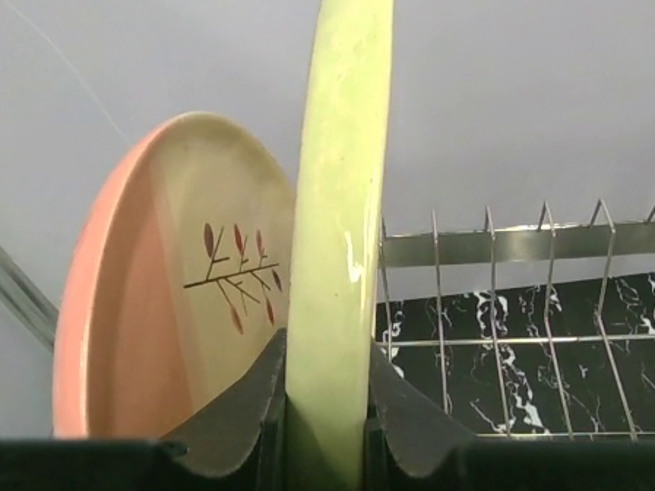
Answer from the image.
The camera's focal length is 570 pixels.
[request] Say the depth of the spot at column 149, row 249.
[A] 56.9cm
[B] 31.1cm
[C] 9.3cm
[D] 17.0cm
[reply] D
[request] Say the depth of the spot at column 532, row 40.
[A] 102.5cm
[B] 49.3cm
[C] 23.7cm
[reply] B
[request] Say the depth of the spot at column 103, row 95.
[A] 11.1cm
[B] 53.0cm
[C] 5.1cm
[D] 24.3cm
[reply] B
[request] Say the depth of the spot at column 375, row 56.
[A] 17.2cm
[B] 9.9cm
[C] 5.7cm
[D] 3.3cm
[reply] B
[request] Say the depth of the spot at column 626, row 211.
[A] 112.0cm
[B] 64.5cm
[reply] B
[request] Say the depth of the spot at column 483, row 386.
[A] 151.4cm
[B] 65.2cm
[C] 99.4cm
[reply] B
